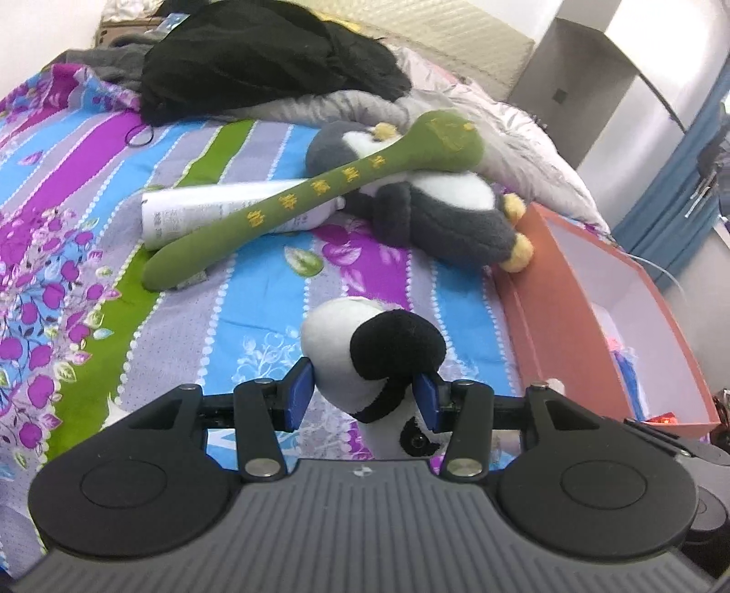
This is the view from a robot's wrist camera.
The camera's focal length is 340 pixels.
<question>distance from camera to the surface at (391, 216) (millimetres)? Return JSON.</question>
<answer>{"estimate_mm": 398}</answer>
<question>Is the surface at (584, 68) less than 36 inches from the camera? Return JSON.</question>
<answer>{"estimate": false}</answer>
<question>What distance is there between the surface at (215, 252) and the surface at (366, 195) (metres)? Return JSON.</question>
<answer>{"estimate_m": 0.190}</answer>
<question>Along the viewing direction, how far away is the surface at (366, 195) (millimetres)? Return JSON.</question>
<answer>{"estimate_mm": 397}</answer>
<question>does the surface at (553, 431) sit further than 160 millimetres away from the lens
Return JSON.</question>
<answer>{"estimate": false}</answer>
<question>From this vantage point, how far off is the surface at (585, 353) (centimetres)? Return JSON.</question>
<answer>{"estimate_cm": 27.0}</answer>
